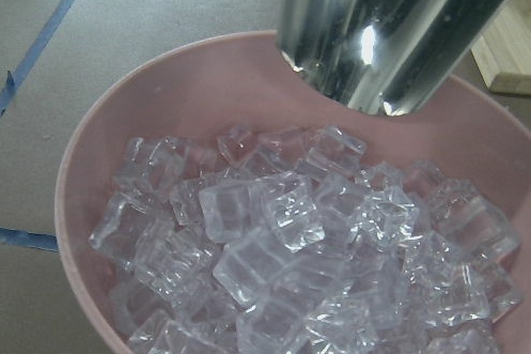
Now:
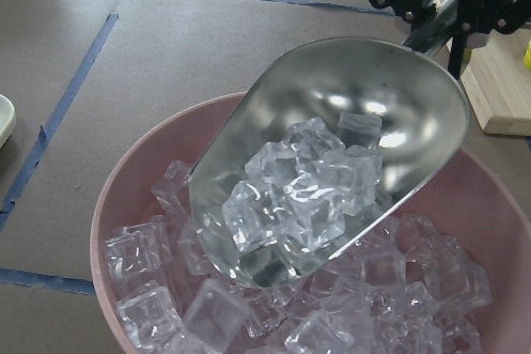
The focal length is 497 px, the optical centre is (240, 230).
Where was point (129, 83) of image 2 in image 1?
[108, 30]
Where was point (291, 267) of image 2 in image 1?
moved
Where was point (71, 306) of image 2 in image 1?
[35, 263]
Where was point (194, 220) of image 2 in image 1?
moved
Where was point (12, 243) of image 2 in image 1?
out of view
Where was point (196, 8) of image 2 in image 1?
out of view
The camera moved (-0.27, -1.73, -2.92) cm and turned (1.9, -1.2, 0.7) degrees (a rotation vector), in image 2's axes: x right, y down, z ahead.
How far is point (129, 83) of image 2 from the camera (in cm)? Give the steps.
Match in image 1: (108, 30)
Lens distortion: small
Corrected for the turn = (108, 30) rotated by (-1.9, 1.2, -0.7) degrees = (118, 51)
Shift in y = 51 − 83 = -32 px
Pixels from centre = 51 − 230 = -179 px
Depth = (focal length × move down − pixels from centre × move ahead) ÷ shift = (497 × (-1.73) − (-179) × (-2.92)) ÷ (-32) = (-859.81 − 522.68) ÷ (-32) = -1382.49 ÷ (-32) = 43.2 cm
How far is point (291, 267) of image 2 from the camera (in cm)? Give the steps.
Match in image 1: it moved, so can't triangulate
Depth ≈ 22.1 cm
